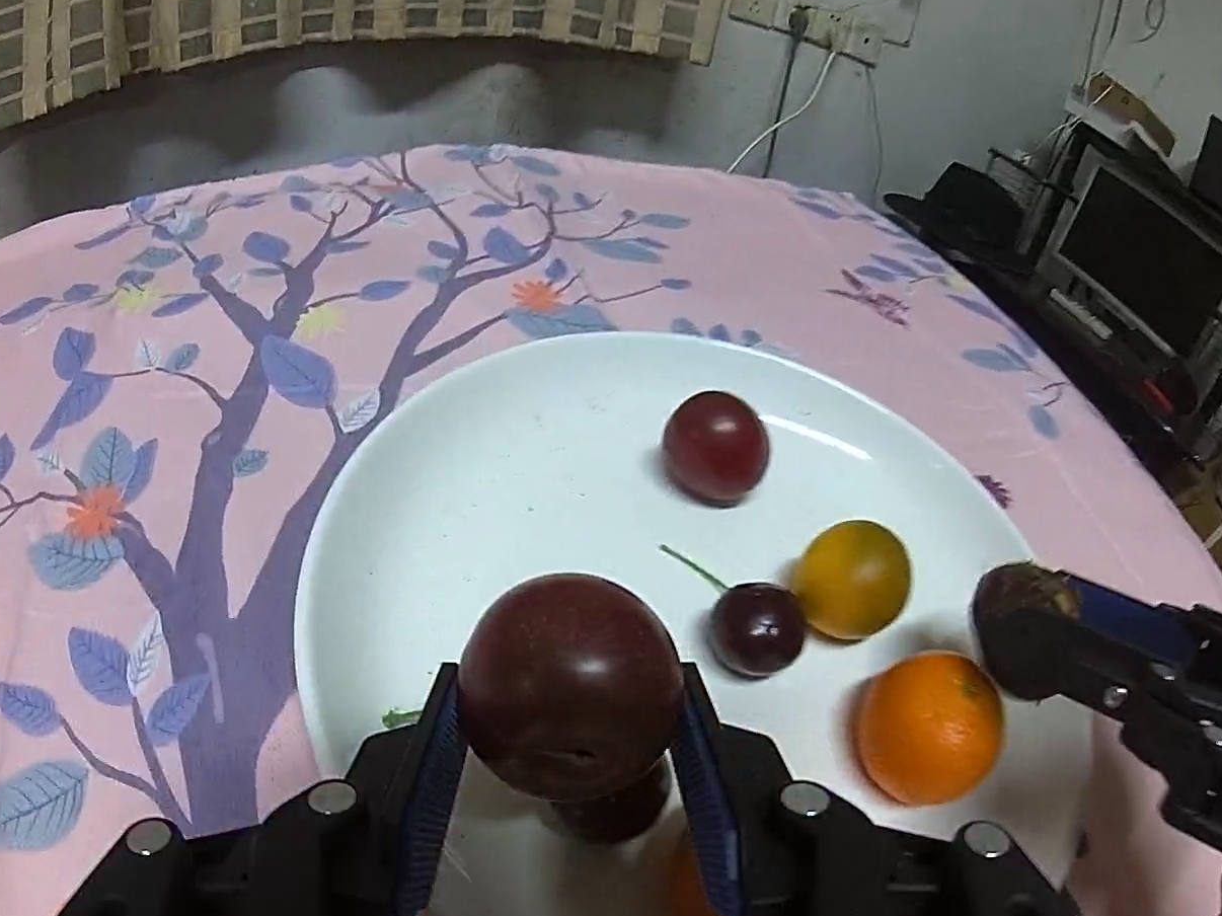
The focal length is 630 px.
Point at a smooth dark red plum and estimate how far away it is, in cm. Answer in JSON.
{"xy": [570, 685], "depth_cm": 9.5}
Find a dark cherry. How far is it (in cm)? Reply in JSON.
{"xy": [758, 629], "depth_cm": 16.7}
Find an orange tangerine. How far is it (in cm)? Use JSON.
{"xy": [930, 729], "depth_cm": 13.8}
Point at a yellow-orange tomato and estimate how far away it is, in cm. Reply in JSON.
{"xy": [851, 579], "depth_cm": 17.5}
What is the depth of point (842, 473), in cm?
24.5
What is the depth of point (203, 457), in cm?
20.8
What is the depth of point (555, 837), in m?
0.14
